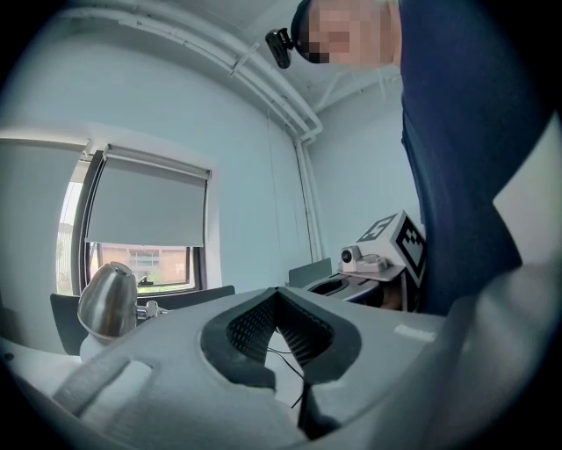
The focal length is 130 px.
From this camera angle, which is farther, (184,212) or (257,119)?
(257,119)

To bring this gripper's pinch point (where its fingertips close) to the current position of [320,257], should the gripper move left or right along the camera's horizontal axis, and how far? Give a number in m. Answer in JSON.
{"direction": "right", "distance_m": 0.464}

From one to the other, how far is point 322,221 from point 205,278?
143.9 cm

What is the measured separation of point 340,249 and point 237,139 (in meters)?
1.616

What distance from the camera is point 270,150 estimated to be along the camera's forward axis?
132.9 centimetres

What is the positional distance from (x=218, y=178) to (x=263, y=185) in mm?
416

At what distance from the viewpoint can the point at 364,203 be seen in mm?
1445

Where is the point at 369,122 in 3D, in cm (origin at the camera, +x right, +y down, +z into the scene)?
(126.7, -144.3, 140.6)

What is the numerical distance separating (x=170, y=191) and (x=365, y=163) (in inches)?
80.16

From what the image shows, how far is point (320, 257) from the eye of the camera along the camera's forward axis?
147.2 centimetres

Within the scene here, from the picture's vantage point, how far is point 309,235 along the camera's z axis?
1.534m

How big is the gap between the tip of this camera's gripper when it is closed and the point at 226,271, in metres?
0.682

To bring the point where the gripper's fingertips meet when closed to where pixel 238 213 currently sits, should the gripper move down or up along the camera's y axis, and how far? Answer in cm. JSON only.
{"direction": "up", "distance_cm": 12.3}

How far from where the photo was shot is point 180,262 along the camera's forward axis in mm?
911

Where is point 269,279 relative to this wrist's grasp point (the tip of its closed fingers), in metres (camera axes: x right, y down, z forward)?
(-0.089, 0.355, 0.805)

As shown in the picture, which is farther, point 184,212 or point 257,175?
point 257,175

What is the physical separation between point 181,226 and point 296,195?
1.183m

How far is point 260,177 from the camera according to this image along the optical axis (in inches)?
43.60

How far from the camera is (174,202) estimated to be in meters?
0.708

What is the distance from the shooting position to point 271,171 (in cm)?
125.8

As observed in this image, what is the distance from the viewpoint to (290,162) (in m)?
1.617

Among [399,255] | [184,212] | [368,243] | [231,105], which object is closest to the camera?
[399,255]

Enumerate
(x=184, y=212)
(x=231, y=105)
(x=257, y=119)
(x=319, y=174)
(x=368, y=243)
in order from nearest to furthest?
(x=368, y=243) < (x=184, y=212) < (x=231, y=105) < (x=257, y=119) < (x=319, y=174)

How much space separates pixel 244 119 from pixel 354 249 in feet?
5.010

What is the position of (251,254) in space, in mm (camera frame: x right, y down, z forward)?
(-189, 203, 850)

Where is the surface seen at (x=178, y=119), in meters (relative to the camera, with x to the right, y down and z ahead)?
(-0.664, -0.685, 0.602)

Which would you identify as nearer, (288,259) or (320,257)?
(288,259)
